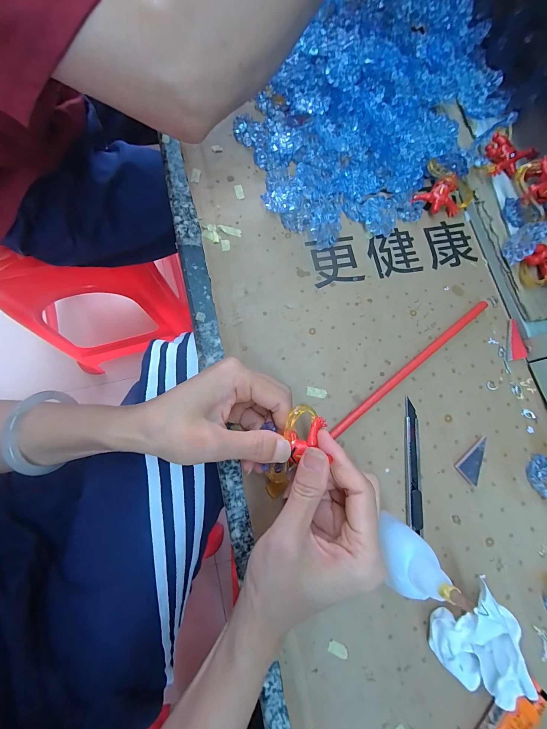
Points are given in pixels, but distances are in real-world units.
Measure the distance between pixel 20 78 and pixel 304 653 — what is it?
17.88 inches

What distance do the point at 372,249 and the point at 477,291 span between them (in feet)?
0.364

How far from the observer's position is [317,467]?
182mm

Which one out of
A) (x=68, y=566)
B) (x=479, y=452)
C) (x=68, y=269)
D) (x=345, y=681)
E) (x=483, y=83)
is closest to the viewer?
(x=345, y=681)

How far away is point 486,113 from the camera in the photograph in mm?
299

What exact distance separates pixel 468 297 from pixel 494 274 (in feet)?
0.117

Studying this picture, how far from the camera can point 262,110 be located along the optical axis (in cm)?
31.2

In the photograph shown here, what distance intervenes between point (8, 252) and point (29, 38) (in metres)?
0.489

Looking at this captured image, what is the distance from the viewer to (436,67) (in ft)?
1.014

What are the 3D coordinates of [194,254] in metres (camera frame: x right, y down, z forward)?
(-0.075, -0.106, 0.282)

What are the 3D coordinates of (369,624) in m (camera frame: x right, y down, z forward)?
(0.070, 0.191, 0.215)

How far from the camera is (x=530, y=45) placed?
0.319 m

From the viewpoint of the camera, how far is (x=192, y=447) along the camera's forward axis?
0.174 meters

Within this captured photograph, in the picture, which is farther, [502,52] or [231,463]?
[502,52]

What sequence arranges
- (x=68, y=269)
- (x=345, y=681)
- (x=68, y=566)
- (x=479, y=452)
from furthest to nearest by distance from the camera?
(x=68, y=269) → (x=68, y=566) → (x=479, y=452) → (x=345, y=681)

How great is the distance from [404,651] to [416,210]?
0.380 metres

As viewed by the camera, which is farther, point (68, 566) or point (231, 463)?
point (68, 566)

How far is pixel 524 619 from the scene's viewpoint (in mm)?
228

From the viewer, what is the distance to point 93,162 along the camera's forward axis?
0.426 metres

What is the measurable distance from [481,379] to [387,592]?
195 mm

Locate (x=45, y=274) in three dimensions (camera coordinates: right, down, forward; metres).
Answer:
(-0.425, -0.168, 0.546)

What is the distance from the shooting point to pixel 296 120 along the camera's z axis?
30.4cm

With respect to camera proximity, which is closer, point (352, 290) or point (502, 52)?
point (352, 290)
